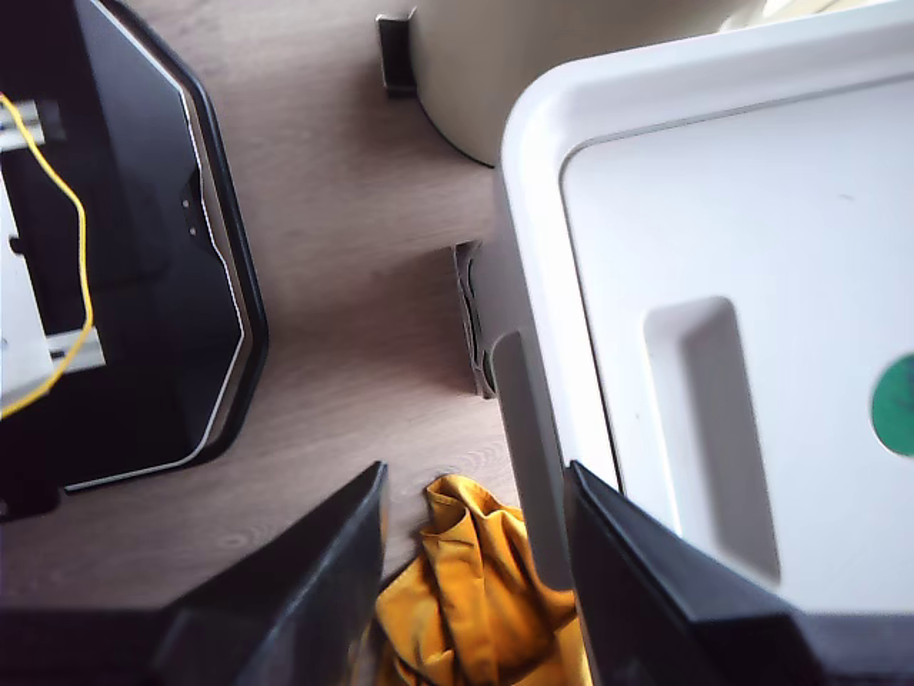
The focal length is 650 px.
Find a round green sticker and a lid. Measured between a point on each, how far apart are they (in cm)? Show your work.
Round green sticker: pixel (893, 399), depth: about 22.1 cm
Lid: pixel (734, 167), depth: about 21.0 cm
Offset in the image plane: about 9.5 cm
Depth offset = 22.1 - 21.0 = 1.1 cm
Distance = sqrt(offset in the image plane^2 + depth offset^2) = sqrt(9.5^2 + 1.1^2) = 9.6 cm
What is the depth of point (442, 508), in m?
0.87
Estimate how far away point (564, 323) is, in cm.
18.5
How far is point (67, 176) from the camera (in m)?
0.68
